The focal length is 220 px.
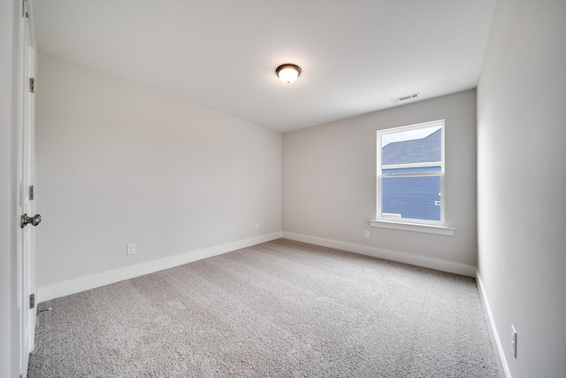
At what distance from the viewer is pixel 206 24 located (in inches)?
70.7

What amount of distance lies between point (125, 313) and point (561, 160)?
2953 millimetres

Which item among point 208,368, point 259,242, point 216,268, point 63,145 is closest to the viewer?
point 208,368

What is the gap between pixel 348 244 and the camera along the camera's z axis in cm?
402

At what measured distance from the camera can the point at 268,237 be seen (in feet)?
15.5

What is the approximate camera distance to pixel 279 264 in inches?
130

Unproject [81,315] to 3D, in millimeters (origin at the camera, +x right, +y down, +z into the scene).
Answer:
(-1789, 1125, 1951)

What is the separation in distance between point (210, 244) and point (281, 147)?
2635mm

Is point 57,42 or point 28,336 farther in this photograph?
point 57,42

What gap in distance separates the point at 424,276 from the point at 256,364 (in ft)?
8.16

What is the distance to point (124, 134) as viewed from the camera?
8.84 ft

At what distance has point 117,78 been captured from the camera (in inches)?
104

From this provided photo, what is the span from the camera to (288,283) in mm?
2650

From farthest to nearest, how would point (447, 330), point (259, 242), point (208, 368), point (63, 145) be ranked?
point (259, 242) > point (63, 145) > point (447, 330) > point (208, 368)

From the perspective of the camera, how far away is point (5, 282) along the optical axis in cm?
83

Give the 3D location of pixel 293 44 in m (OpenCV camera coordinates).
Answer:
(0.09, -1.33, 2.03)

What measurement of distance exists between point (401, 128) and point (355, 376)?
3.32m

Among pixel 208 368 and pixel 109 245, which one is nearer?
pixel 208 368

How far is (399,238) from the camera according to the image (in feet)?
11.3

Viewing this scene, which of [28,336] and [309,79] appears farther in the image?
[309,79]

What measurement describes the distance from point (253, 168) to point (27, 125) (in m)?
3.14

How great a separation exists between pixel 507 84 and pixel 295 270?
2758 mm

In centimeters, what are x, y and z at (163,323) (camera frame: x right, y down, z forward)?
(-102, 114, 187)
